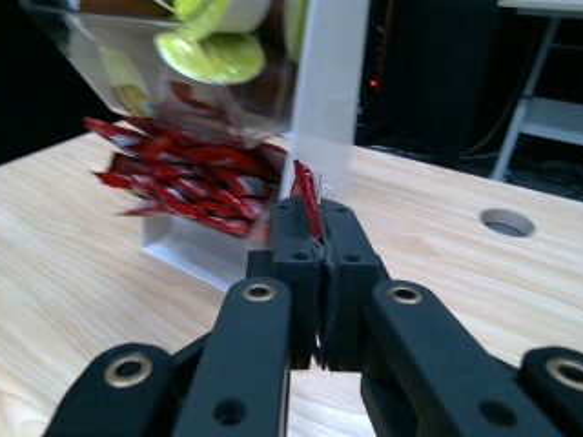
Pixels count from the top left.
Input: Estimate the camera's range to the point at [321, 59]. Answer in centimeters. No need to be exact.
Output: Approximately 24 cm.
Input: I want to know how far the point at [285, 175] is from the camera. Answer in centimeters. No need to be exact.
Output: That's 25 cm.
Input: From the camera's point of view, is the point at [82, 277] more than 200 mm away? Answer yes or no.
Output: yes
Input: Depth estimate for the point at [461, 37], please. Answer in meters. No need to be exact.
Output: Depth: 1.44 m.
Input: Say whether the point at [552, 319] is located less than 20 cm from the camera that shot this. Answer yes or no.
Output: no
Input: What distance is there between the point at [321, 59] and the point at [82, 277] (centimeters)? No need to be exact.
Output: That's roughly 25 cm.
